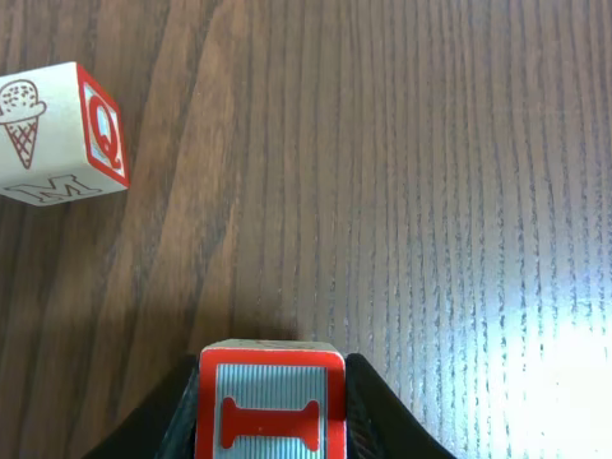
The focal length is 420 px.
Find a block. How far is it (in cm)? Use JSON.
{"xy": [50, 148], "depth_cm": 10.6}
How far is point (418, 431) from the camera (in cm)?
6.1
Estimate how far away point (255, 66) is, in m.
0.138
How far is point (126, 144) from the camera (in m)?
0.136
